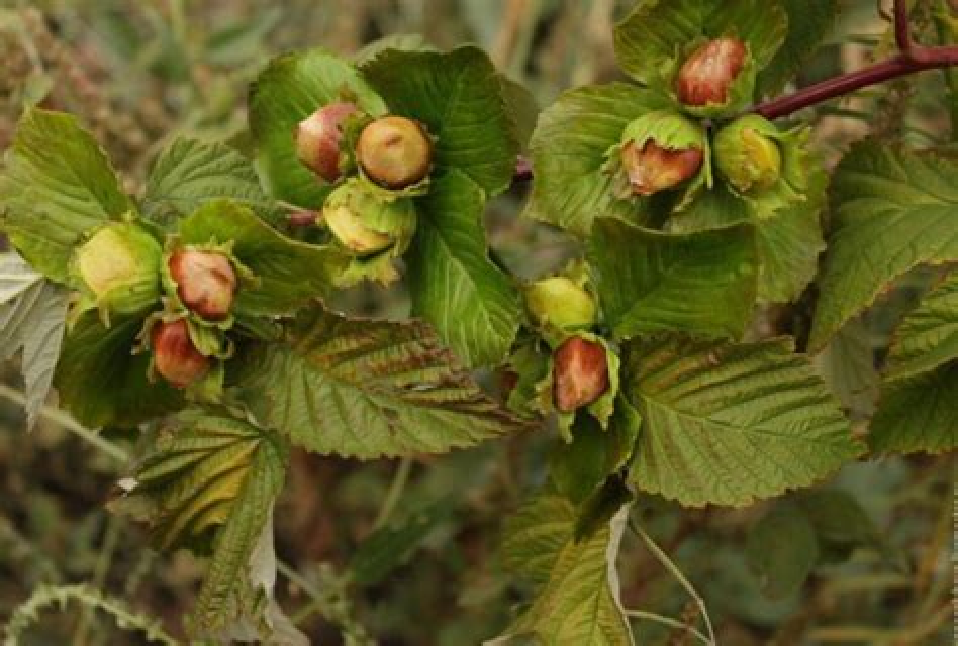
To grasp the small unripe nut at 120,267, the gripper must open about 0.019 meters.
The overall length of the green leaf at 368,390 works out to 0.069 meters.
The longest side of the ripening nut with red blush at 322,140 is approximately 0.017 meters.
